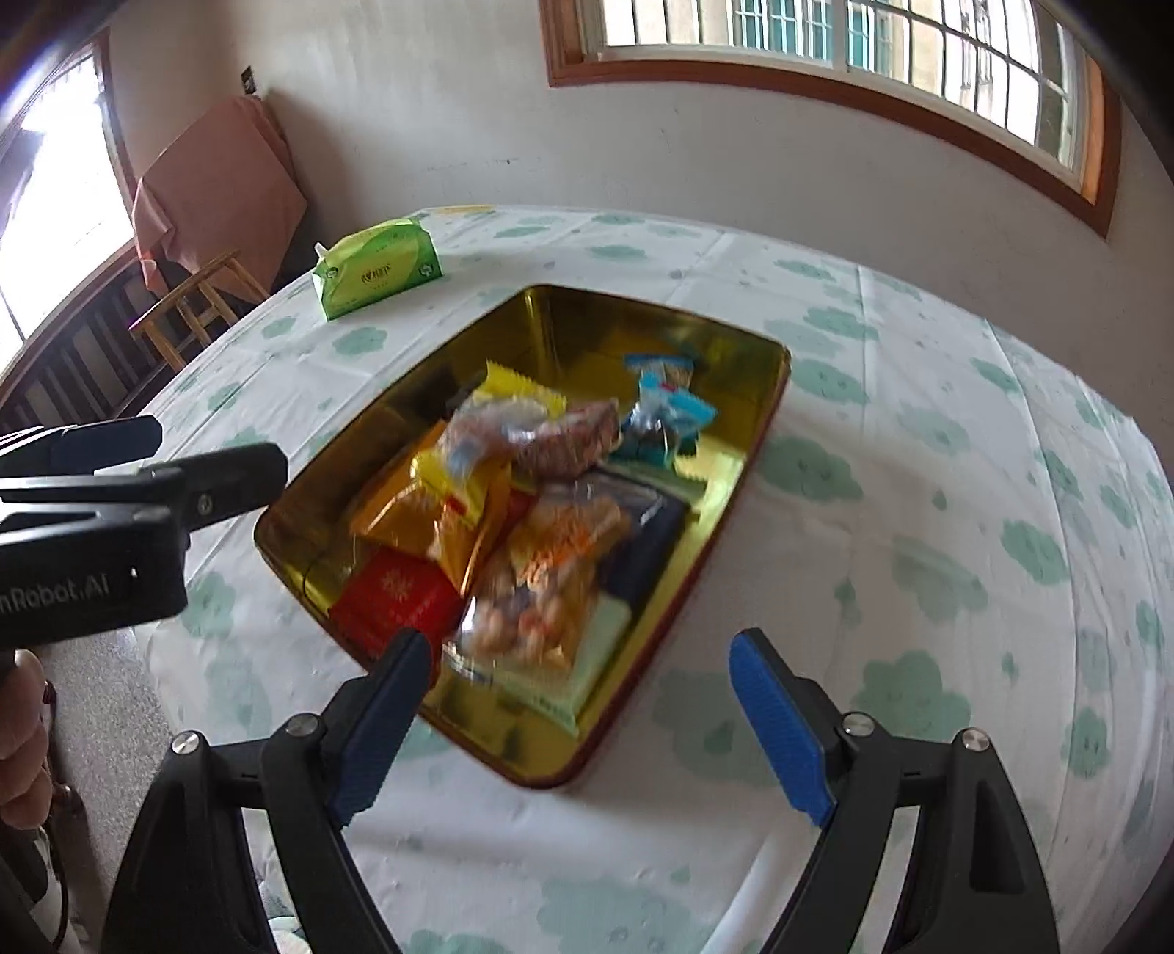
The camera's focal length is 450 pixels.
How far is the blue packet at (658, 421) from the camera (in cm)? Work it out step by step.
Actual size ≈ 3.5 cm
Edges: (631, 412), (696, 435)
Size in pixels = sqrt((696 - 631)^2 + (435 - 412)^2) = 69 px
Depth = focal length * actual size / size in pixels = 450 * 3.5 / 69 = 22.8 cm
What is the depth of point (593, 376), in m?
0.28
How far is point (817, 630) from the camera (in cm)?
17.1
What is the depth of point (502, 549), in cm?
16.9
